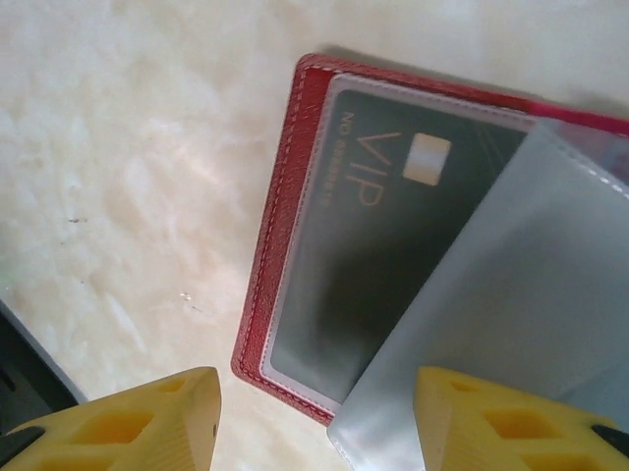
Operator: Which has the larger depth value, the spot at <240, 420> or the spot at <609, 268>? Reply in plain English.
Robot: Between the spot at <240, 420> and the spot at <609, 268>, the one lying at greater depth is the spot at <240, 420>.
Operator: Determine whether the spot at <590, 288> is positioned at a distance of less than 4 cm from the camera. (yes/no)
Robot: No
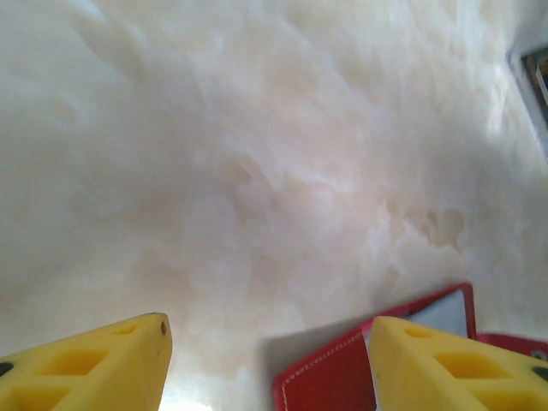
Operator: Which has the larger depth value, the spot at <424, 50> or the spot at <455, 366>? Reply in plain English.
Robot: Between the spot at <424, 50> and the spot at <455, 366>, the one lying at greater depth is the spot at <424, 50>.
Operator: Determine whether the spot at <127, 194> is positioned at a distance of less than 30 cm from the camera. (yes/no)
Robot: Yes
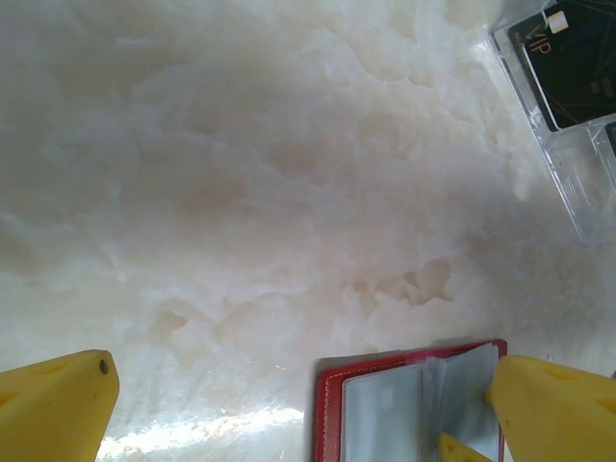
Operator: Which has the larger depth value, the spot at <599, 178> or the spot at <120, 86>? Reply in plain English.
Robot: Between the spot at <599, 178> and the spot at <120, 86>, the one lying at greater depth is the spot at <599, 178>.
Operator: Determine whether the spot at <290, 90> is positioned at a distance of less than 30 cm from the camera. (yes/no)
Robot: Yes
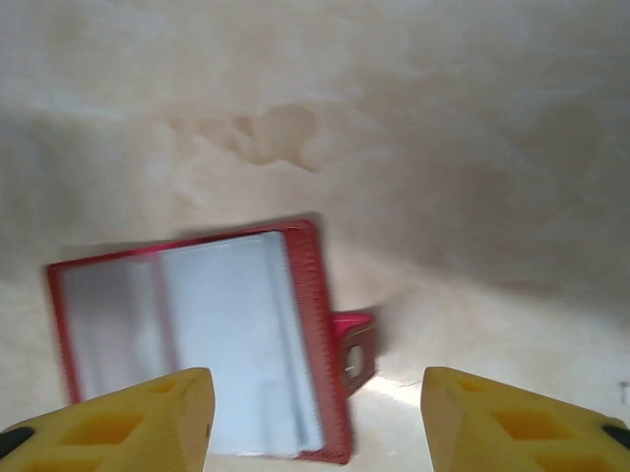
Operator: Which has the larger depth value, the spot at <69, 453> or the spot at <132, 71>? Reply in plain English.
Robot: Between the spot at <69, 453> and the spot at <132, 71>, the one lying at greater depth is the spot at <132, 71>.
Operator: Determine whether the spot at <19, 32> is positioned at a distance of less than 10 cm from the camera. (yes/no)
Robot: No
